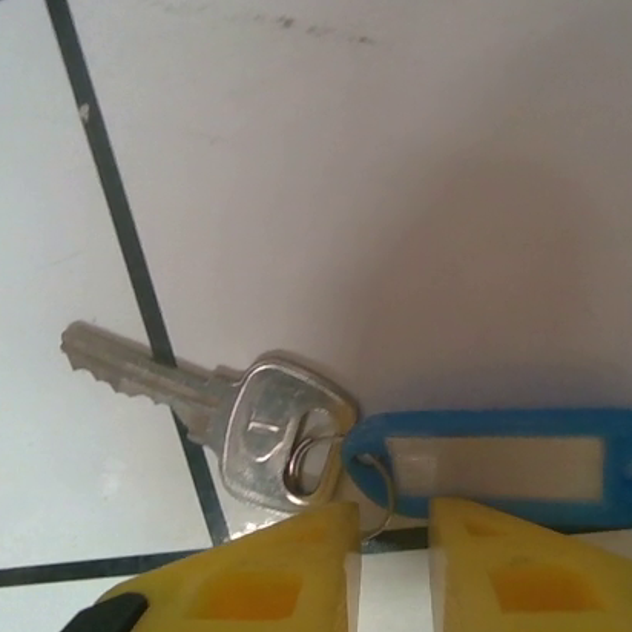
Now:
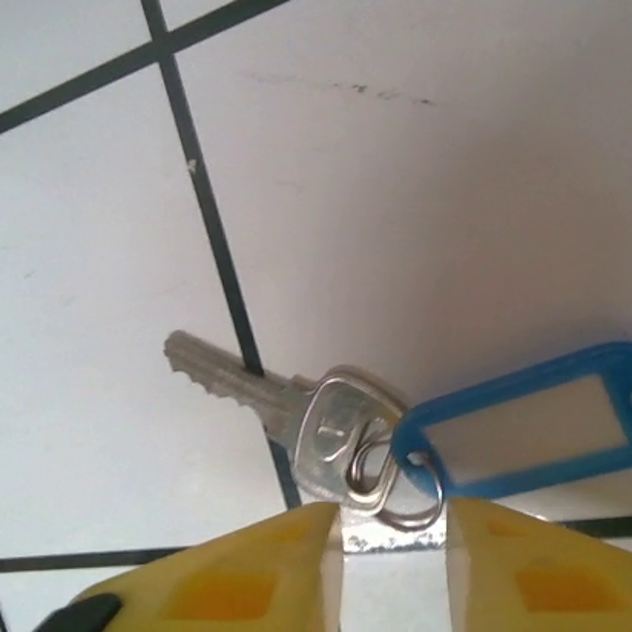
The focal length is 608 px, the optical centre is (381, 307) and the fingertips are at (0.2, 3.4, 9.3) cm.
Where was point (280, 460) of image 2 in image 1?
[195, 459]
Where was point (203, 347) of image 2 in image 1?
[107, 338]
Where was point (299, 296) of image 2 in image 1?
[219, 271]
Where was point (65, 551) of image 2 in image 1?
out of view
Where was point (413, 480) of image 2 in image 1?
[359, 482]
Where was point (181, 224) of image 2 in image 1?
[73, 182]
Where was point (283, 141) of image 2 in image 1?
[194, 84]
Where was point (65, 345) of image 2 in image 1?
out of view
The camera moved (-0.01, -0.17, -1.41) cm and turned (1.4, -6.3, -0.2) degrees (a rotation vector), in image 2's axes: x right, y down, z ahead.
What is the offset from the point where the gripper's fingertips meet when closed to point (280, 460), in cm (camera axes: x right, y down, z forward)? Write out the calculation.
Match in image 1: (195, 459)
Lens distortion: small
With the camera's turn undone = (195, 459) rotated by (-1.4, 6.3, 0.2) degrees = (265, 470)
Shift in x = 265 - 280 = -15 px
Pixels from centre = 265 - 381 = -116 px
Depth = (focal length · move right - pixels from centre · move ahead) / shift = (608 · (-0.01) - (-116) · (-1.41)) / (-15) = (-6.08 - 163.56) / (-15) = -169.64 / (-15) = 11.3 cm
Right of the camera = (x - centre x) · depth / focal length = (280 - 381) · 11.3 / 608 = -1.9 cm
Down from the camera = (y - centre y) · depth / focal length = (460 - 307) · 11.3 / 608 = 2.8 cm
From the fingertips = (right, down, depth) - fingertips = (-1.9, 2.8, 11.3) - (0.2, 3.4, 9.3) = (-2.1, -0.6, 2.0) cm
Is that point where the fingertips would close? no
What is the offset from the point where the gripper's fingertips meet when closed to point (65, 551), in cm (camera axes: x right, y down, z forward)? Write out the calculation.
Match in image 1: out of view, so can't triangulate
Depth ≈ 14.6 cm
Right of the camera = (x - centre x) · depth / focal length = (65 - 381) · 14.6 / 608 = -7.6 cm
Down from the camera = (y - centre y) · depth / focal length = (551 - 307) · 14.6 / 608 = 5.9 cm
From the fingertips = (right, down, depth) - fingertips = (-7.6, 5.9, 14.6) - (0.2, 3.4, 9.3) = (-7.8, 2.5, 5.3) cm
Is that point where the fingertips would close? no
